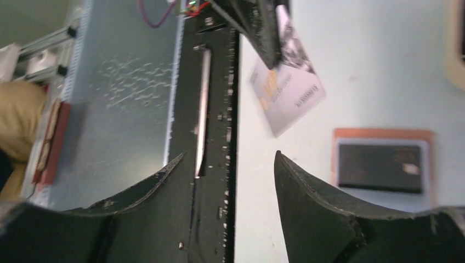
**Question:** Does the dark card at pixel (378, 167) fit in 25 mm of space side to side? Yes or no?
**Answer:** No

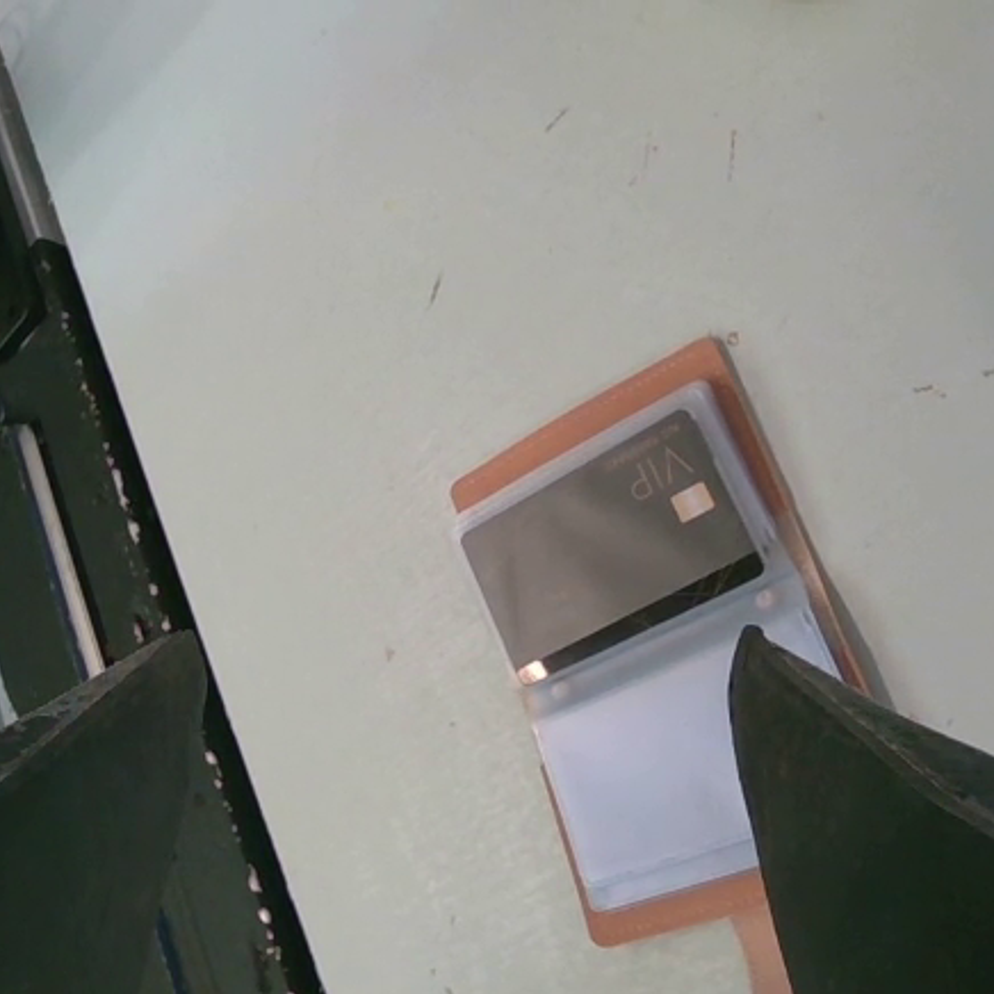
**Question:** Does the greyish credit card fit in 25 mm of space side to side? Yes or no?
**Answer:** No

